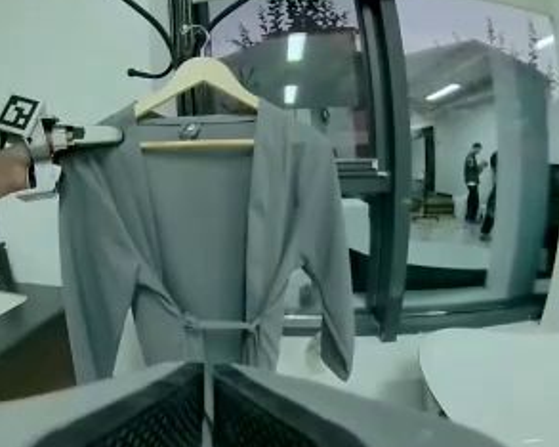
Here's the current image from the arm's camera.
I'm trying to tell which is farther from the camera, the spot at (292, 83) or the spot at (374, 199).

the spot at (374, 199)

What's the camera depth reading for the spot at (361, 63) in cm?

99.7 centimeters

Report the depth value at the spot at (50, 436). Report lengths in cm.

4.5 centimeters

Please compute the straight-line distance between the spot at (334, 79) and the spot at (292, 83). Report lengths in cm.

15.5 centimeters

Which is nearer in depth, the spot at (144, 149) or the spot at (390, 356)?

the spot at (144, 149)

